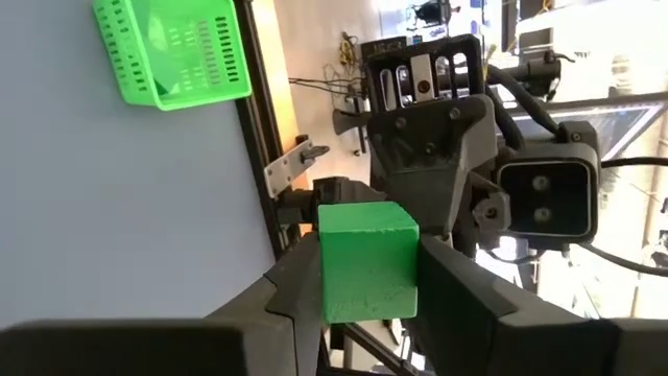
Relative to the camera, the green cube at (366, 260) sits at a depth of 98 mm.
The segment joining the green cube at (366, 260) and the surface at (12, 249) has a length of 291 mm.
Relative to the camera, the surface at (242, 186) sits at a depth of 515 mm.
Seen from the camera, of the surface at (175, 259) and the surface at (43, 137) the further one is the surface at (175, 259).
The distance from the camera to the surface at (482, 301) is 64 mm.
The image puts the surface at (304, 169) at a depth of 656 mm.
